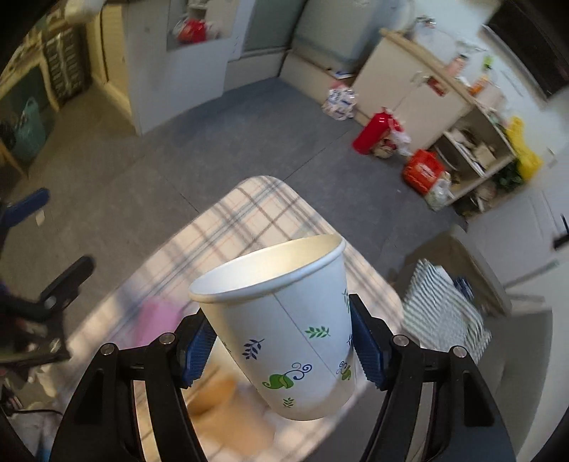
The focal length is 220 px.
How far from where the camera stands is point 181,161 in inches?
36.90

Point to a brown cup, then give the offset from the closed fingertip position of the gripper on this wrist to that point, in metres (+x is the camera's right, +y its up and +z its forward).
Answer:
(213,391), offset (-0.096, -0.169, 0.101)

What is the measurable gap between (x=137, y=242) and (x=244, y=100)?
3.646 ft

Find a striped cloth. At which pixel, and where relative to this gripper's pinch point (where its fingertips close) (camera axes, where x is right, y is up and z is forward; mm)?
(440, 313), offset (562, -235, 480)

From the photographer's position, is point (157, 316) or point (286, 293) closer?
point (286, 293)

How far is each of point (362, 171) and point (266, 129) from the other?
64.5 cm

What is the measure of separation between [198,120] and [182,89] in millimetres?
224

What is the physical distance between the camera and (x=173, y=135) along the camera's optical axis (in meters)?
0.978

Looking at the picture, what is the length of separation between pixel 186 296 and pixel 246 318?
0.252m

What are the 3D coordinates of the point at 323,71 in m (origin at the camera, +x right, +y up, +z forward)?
(0.278, 1.208, 1.230)

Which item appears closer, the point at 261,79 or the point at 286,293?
the point at 286,293

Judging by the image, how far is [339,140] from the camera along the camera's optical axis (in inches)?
52.16

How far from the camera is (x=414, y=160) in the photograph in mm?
1267

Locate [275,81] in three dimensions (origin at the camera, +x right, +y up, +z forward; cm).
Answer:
(-7.2, 126.2, 143.7)

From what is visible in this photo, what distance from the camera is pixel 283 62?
134.8cm

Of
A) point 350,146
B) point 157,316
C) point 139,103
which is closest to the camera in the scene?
point 157,316

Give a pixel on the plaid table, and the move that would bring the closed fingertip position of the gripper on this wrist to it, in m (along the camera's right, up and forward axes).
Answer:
(249, 213), offset (-0.059, 0.077, 0.227)

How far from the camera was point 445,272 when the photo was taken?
723 mm

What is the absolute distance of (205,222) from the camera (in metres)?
0.329

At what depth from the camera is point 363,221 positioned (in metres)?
1.119

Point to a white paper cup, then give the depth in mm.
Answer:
[285,323], 71 mm
